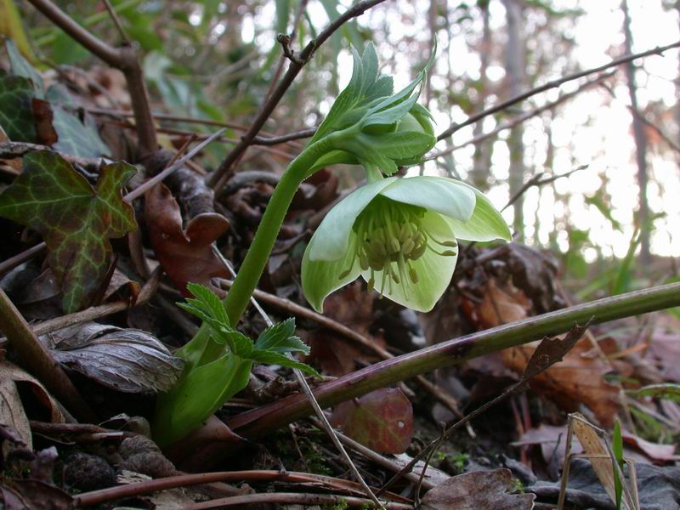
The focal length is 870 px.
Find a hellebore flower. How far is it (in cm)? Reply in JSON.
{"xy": [399, 239], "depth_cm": 22.3}
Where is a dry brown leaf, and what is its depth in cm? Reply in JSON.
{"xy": [116, 356], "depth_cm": 21.6}
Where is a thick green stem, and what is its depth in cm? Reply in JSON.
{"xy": [269, 230], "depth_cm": 20.8}
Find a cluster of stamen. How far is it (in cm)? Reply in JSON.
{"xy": [393, 242], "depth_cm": 22.0}
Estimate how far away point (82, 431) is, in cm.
20.3
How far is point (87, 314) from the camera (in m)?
0.23
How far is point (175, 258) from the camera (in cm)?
26.0
